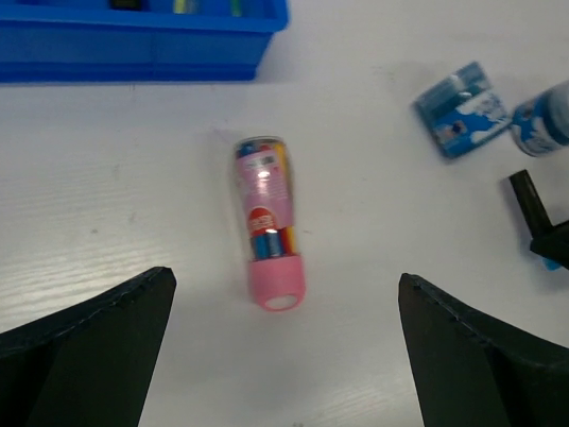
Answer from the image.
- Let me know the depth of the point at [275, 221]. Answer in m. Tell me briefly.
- Roughly 0.318 metres from the viewpoint.
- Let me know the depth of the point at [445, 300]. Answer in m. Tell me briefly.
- Roughly 0.109 metres from the viewpoint.
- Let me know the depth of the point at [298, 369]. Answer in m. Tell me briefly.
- Roughly 0.341 metres from the viewpoint.
